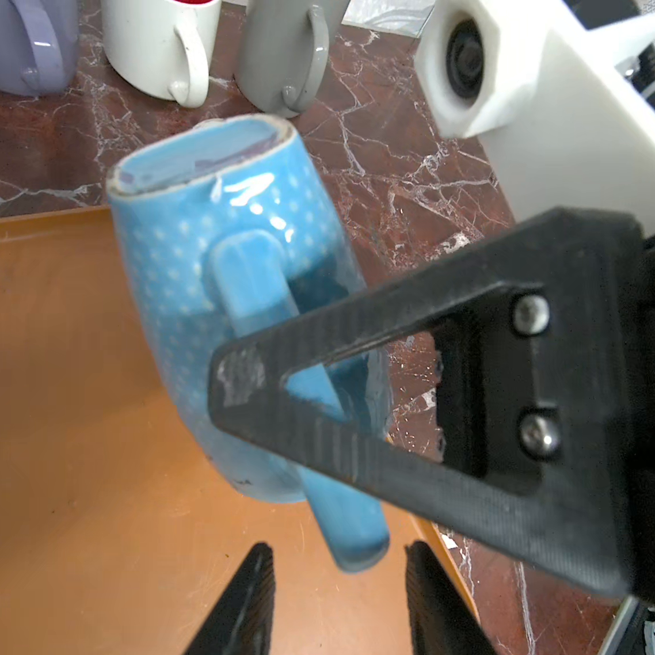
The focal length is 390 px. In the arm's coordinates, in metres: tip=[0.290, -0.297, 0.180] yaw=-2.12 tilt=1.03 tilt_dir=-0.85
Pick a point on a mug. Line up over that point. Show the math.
Mug: at (208, 280)
Where the gripper would land: (337, 568)
Gap right in the image ≈ -0.041 m
Gap up in the image ≈ 0.057 m
Image right, in the arm's axes = (cos(yaw), sin(yaw)) = (cos(-2.12), sin(-2.12)) = (-0.522, -0.853)
Image up, in the arm's axes = (-sin(yaw), cos(yaw)) = (0.853, -0.522)
Move = gap right · image right + gap up · image up = -0.041 · (-0.522, -0.853) + 0.057 · (0.853, -0.522) = (0.070, 0.005) m
New position = tip + move = (0.290, -0.297) + (0.070, 0.005) = (0.360, -0.292) m
Length of the move = √(0.070² + 0.005²) = 0.070 m
Lined up before moving (within 0.02 m)? 0.070 ≥ 0.02, so no
